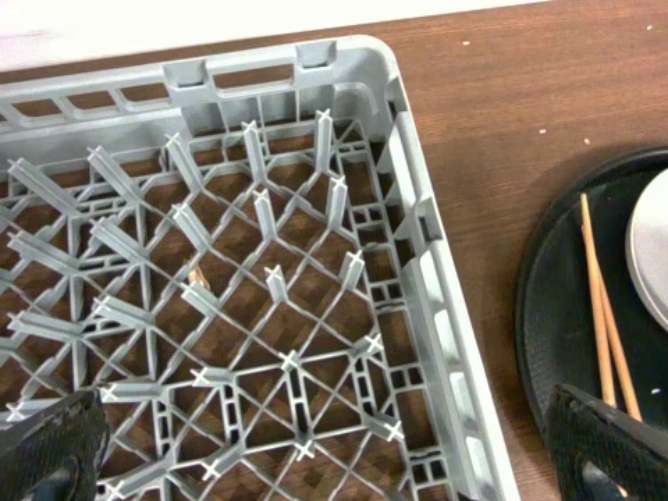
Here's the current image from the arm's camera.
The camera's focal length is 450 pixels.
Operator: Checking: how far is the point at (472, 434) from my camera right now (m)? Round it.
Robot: 0.27 metres
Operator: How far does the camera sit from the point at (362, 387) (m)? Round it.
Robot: 0.34 metres
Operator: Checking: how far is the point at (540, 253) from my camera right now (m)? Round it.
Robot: 0.39 metres
